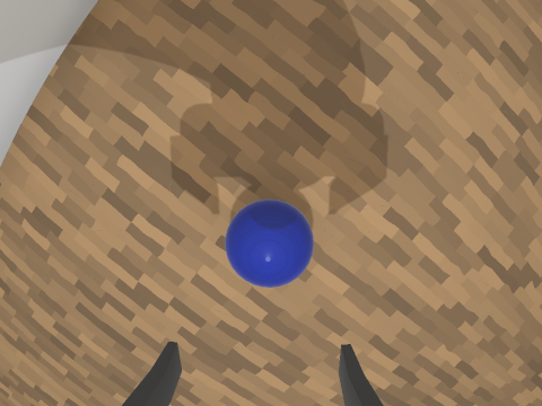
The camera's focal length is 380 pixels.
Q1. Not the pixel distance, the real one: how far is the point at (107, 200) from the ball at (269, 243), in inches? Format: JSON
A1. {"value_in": 6.2}

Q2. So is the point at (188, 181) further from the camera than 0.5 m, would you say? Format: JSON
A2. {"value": false}

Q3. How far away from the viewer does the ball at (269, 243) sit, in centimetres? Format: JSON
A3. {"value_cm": 24.3}

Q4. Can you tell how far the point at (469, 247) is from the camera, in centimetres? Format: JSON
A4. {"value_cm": 30.7}

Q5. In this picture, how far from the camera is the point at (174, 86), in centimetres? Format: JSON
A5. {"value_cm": 28.4}

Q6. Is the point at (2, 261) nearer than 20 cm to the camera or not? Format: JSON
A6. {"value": false}

